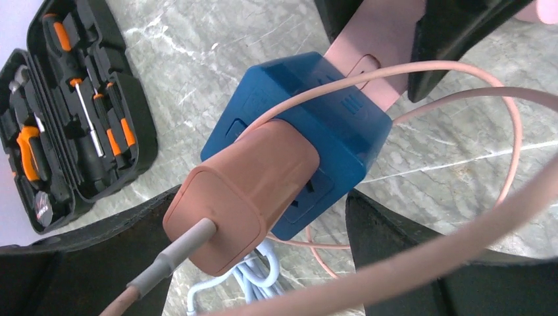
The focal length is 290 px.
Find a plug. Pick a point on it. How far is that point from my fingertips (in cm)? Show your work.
Where the fingertips would meet: at (266, 193), depth ≈ 14.9 cm
Plug: at (239, 190), depth ≈ 7.9 cm
Forward = object depth − fingertip depth = 7.9 − 14.9 = -7.0 cm
Right of the fingertips ≈ -0.5 cm
Down from the fingertips ≈ -0.9 cm
Total distance = √(forward² + right² + down²) = √((-7.0)² + (-0.5)² + (-0.9)²) = 7.1 cm
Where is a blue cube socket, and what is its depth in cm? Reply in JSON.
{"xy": [339, 120], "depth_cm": 11.0}
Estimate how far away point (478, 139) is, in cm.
18.8
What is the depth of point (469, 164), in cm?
19.1
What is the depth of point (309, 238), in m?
0.247
